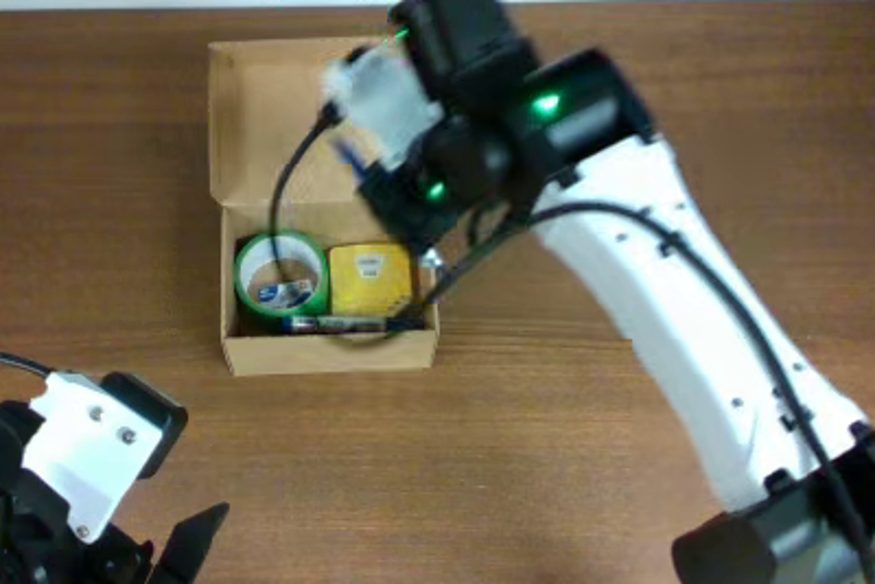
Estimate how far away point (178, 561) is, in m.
0.510
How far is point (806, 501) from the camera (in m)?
0.435
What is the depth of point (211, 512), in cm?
55.7
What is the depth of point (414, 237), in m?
0.666
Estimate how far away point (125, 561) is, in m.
0.488
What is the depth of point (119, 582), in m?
0.493
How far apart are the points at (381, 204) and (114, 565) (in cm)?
29.1
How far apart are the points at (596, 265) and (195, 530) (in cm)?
24.6
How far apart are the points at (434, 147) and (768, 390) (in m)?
0.257
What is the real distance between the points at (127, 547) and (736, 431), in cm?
29.1
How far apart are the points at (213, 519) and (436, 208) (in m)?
0.250
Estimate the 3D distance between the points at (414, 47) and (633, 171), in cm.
15.8
